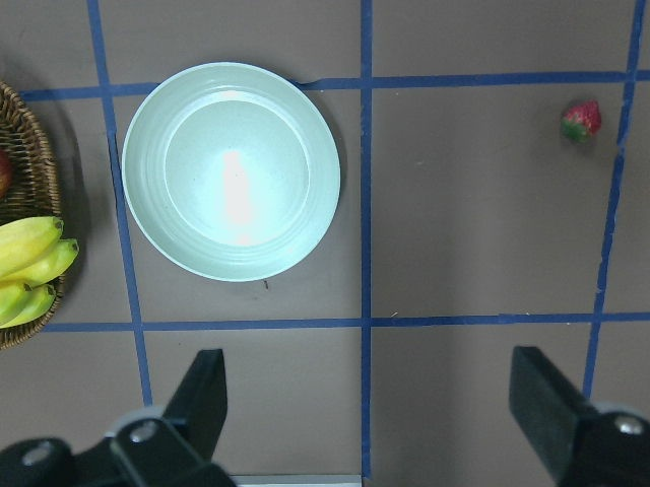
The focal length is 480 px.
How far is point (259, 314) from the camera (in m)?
0.491
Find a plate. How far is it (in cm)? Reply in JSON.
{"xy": [231, 171], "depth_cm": 44.4}
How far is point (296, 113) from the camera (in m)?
0.422
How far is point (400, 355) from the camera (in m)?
0.503
